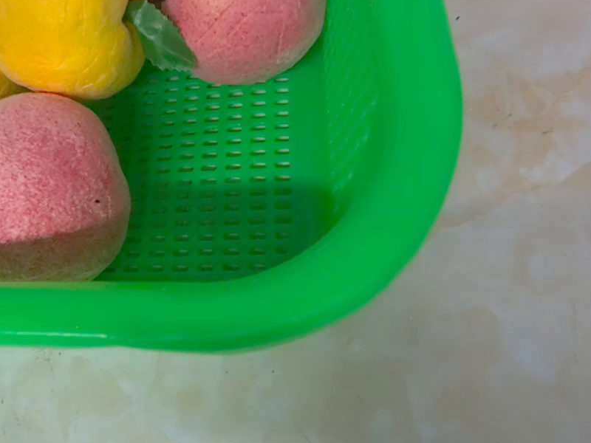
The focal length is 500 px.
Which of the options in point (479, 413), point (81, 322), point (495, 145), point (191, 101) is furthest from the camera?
point (191, 101)

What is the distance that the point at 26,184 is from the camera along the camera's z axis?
0.551 ft

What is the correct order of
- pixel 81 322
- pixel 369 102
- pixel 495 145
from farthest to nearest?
1. pixel 495 145
2. pixel 369 102
3. pixel 81 322

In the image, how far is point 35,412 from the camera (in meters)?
0.205

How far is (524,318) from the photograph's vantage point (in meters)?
0.207

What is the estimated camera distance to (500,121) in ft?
0.793

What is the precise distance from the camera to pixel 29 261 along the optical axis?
17.3 centimetres

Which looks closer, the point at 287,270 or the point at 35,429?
the point at 287,270

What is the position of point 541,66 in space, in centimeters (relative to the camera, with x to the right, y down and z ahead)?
(10.9, -6.7, 25.1)

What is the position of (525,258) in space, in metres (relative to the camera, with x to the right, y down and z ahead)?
(0.088, 0.013, 0.217)

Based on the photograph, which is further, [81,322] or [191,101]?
[191,101]

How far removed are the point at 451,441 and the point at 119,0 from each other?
20.1 centimetres

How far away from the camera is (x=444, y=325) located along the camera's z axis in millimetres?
208

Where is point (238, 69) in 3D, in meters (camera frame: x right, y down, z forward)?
(-0.027, -0.064, 0.222)

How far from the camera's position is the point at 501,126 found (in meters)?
0.241

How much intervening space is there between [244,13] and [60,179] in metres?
0.098

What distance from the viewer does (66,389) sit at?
8.22 inches

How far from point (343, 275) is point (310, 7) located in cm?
13.6

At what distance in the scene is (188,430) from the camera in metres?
0.199

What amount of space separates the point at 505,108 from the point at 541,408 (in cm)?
12.0

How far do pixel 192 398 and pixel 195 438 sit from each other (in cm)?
1.5

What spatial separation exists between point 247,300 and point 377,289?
31mm

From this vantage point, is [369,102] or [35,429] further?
[35,429]
